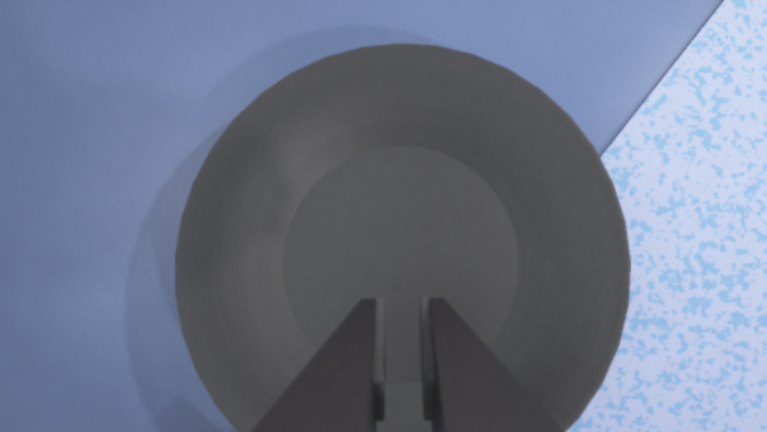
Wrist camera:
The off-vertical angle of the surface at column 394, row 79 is 63 degrees.
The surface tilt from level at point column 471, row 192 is 0 degrees.
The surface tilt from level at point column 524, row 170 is 26 degrees.
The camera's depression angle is 79 degrees.
